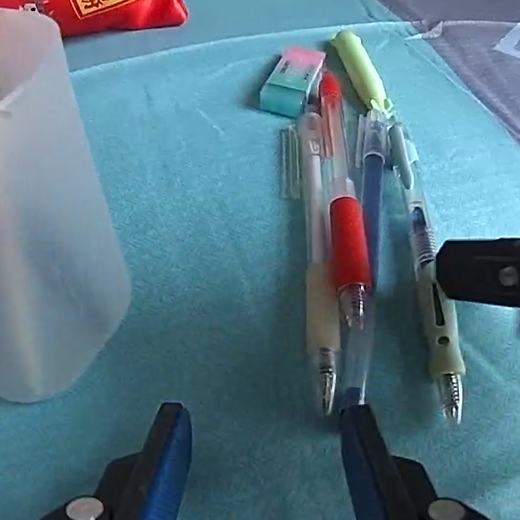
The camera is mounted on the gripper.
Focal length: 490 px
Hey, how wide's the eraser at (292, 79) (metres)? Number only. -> 0.024
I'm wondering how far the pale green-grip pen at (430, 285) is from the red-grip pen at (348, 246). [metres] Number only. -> 0.030
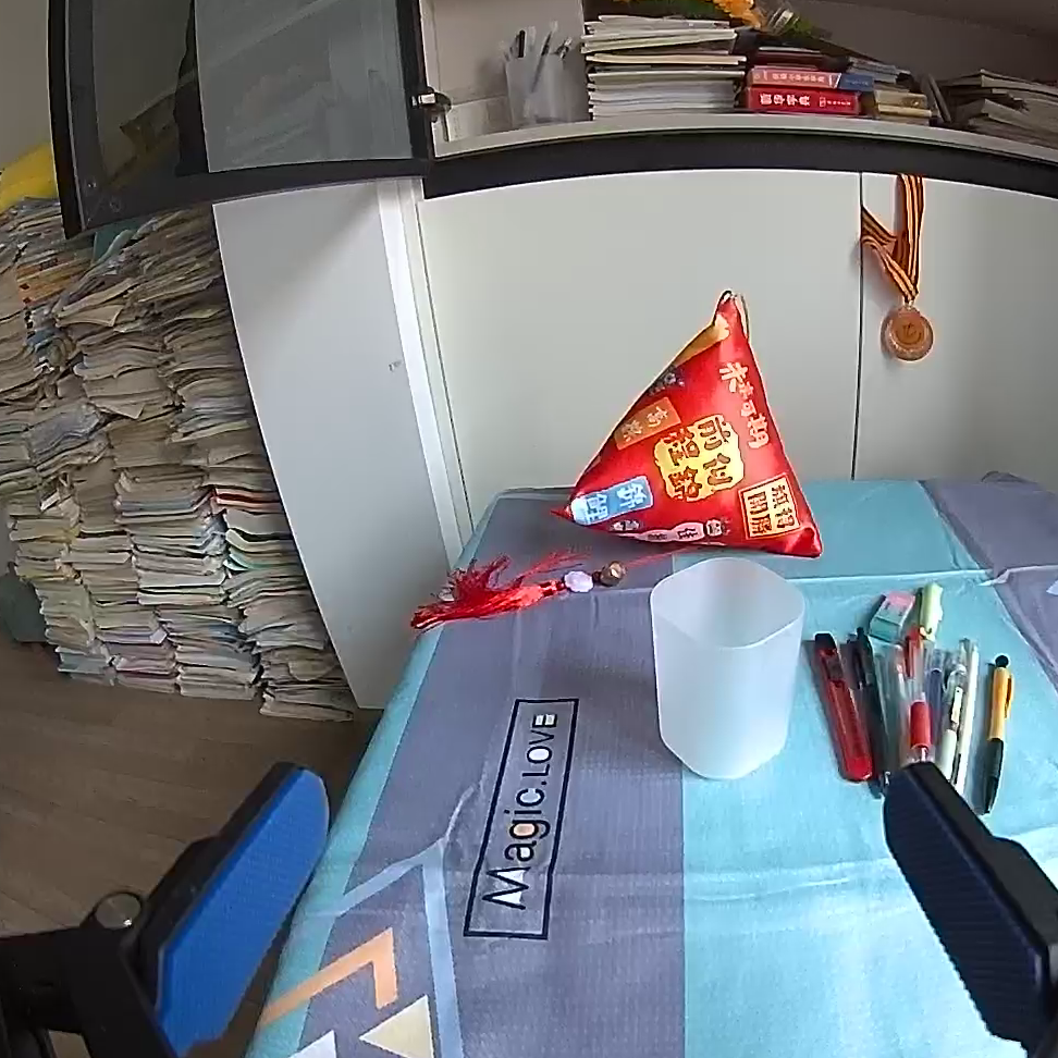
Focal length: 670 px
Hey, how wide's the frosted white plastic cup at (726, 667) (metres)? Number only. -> 0.073
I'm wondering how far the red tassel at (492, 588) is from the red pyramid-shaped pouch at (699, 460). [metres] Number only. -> 0.182
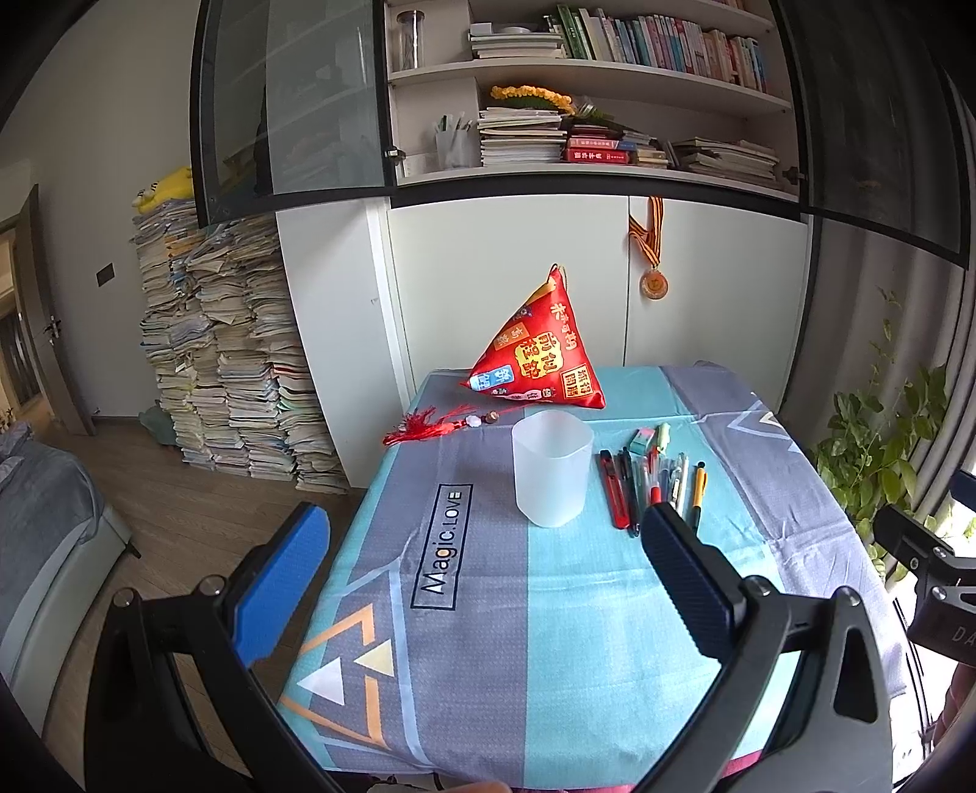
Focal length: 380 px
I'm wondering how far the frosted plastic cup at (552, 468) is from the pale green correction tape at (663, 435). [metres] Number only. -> 0.215
